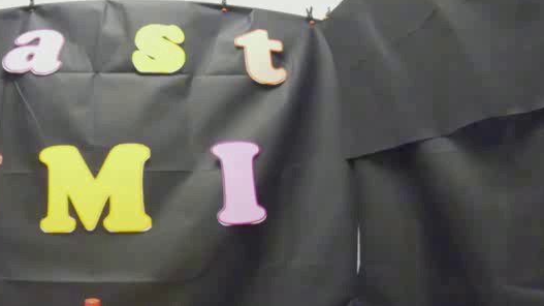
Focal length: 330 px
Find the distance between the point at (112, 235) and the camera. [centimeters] About 89.0 cm.
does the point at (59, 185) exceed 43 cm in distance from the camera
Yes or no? Yes.
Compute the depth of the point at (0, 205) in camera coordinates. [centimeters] 76.2 cm from the camera.
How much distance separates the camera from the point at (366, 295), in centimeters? The depth is 97.9 cm.
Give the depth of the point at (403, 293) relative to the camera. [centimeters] 85.6 cm, roughly.
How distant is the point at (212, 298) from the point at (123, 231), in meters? roughly 0.375 m
